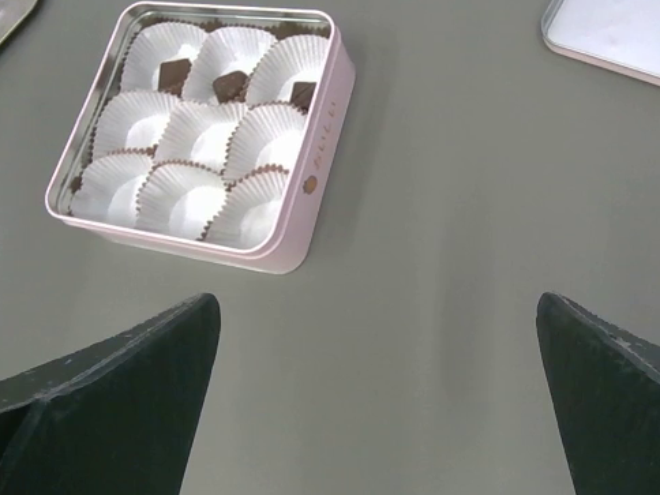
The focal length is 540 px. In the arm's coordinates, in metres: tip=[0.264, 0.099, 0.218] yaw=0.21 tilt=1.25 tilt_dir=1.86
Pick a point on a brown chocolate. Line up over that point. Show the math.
Brown chocolate: at (176, 70)
Where the gripper would land: (448, 377)
Offset right in the image ≈ -0.207 m
Offset up in the image ≈ 0.238 m
Image right, in the arm's axes = (cos(yaw), sin(yaw)) = (cos(0.21), sin(0.21)) = (0.978, 0.208)
Image up, in the arm's axes = (-sin(yaw), cos(yaw)) = (-0.208, 0.978)
Move = offset right × image right + offset up × image up = -0.207 × (0.978, 0.208) + 0.238 × (-0.208, 0.978) = (-0.252, 0.190) m
Goal = tip + move = (0.264, 0.099) + (-0.252, 0.190) = (0.012, 0.289) m
Distance to move = √((-0.252)² + 0.190²) = 0.316 m
Lined up already (within 0.02 m)? 0.316 ≥ 0.02, so no
